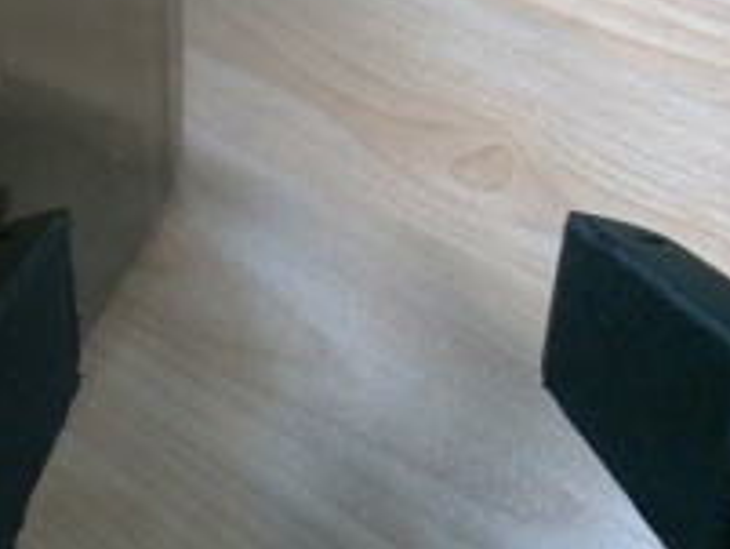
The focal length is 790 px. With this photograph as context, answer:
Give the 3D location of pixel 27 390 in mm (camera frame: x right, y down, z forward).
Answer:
(-35, 12, 78)

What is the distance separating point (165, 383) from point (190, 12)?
10.2cm

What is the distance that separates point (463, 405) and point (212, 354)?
4.7 centimetres

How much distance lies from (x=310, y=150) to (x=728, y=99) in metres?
0.099

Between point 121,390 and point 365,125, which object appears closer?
point 121,390

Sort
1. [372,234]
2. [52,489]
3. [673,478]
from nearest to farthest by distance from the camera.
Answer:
[673,478], [52,489], [372,234]

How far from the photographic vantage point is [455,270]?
166 millimetres

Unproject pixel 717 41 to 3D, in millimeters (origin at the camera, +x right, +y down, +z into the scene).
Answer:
(85, -58, 208)

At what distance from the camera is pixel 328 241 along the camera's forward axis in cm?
16.6

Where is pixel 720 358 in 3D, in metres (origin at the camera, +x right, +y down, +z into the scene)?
(0.032, 0.007, 0.078)

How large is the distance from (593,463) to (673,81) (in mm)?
99

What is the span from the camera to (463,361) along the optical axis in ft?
0.511

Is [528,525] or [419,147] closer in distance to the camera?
[528,525]

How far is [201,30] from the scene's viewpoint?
19.4 cm

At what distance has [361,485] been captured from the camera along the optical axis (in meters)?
0.141

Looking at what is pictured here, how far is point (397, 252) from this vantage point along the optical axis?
0.166m

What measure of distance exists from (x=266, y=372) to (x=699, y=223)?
3.81 inches

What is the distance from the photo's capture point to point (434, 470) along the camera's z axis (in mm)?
144

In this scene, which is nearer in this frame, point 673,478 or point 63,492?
point 673,478

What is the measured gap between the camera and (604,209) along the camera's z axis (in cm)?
17.8

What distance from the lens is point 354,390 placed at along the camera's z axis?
150mm

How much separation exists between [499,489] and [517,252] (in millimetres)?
49

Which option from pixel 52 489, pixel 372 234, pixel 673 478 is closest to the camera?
pixel 673 478
